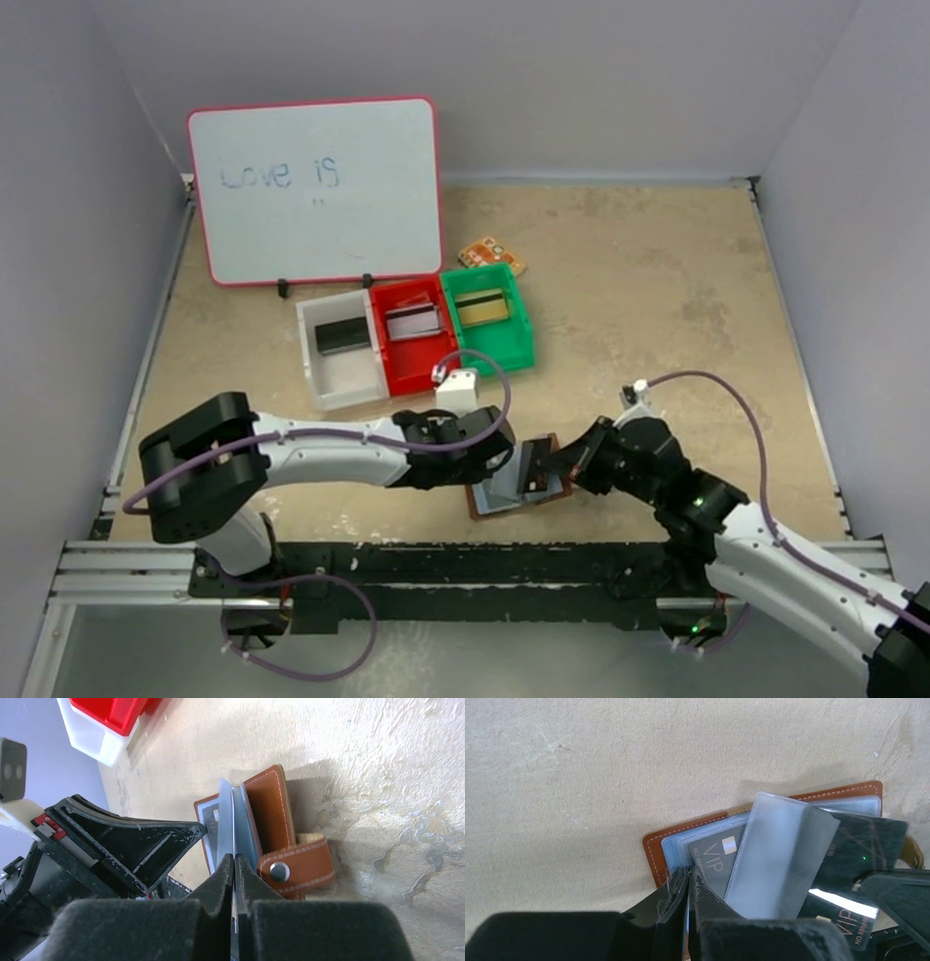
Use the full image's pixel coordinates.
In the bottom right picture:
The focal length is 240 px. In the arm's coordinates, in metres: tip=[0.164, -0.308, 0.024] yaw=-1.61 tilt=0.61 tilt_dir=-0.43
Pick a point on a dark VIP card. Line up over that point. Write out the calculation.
Dark VIP card: at (715, 860)
Going straight down, the gripper lands at: (684, 863)
Offset right in the picture ≈ 0.019 m
Offset up in the picture ≈ 0.004 m
Picture right, in the arm's axes = (cos(yaw), sin(yaw)) = (cos(-1.61), sin(-1.61)) = (-0.039, -0.999)
Picture up, in the arm's axes = (-sin(yaw), cos(yaw)) = (0.999, -0.039)
Move = offset right × picture right + offset up × picture up = 0.019 × (-0.039, -0.999) + 0.004 × (0.999, -0.039) = (0.003, -0.019) m
Target = tip + move = (0.164, -0.308) + (0.003, -0.019) = (0.167, -0.327) m
Distance to move = √(0.003² + (-0.019)²) = 0.019 m
Lined up already (within 0.02 m)? 0.019 < 0.02, so yes
